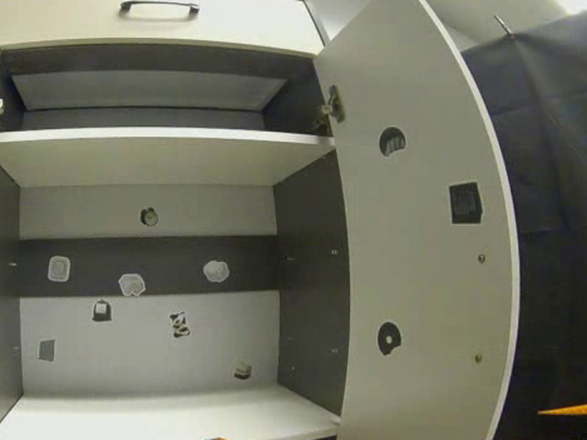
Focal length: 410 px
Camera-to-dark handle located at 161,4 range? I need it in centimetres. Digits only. 52.3
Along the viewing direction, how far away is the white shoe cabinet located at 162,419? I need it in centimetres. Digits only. 53.9
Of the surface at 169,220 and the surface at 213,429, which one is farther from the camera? surface at 169,220
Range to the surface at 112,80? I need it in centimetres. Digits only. 60.7
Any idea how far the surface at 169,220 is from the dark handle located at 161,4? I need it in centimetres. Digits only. 45.7
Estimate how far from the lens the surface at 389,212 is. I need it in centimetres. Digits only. 48.5
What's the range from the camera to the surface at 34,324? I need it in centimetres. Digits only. 59.7
